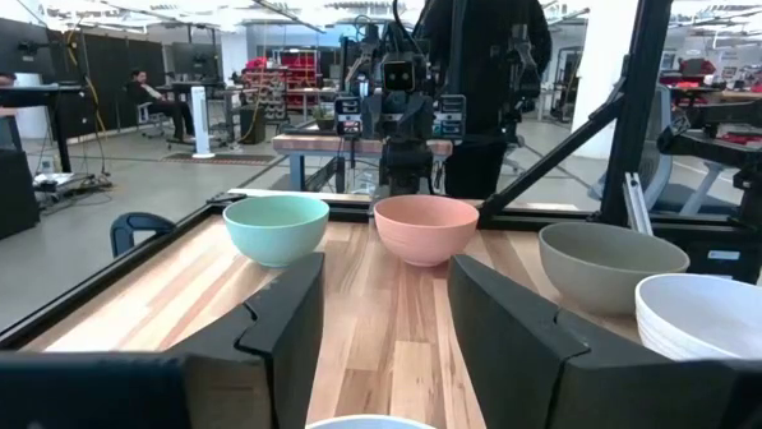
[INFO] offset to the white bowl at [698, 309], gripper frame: right: 0.322 m / down: 0.178 m / forward: 0.243 m
